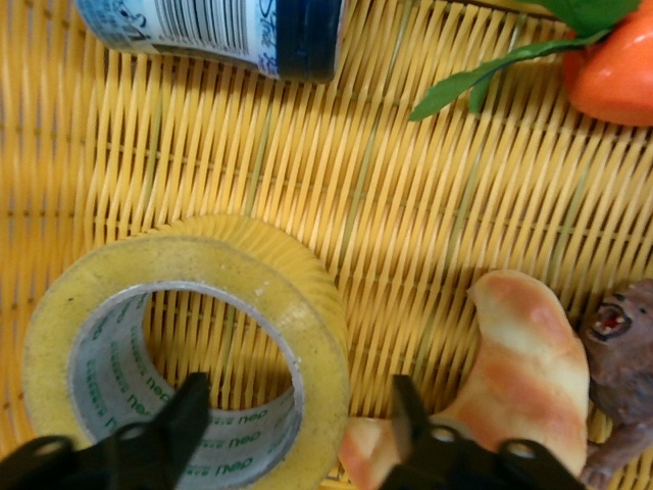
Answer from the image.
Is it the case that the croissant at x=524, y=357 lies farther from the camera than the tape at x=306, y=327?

yes

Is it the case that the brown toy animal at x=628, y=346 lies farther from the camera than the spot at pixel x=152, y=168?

no

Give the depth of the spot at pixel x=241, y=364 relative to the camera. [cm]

18.6 cm

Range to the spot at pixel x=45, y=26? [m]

0.144 m

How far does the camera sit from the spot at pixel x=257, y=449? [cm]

15.5 cm

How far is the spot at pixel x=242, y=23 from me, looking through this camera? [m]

0.116 m

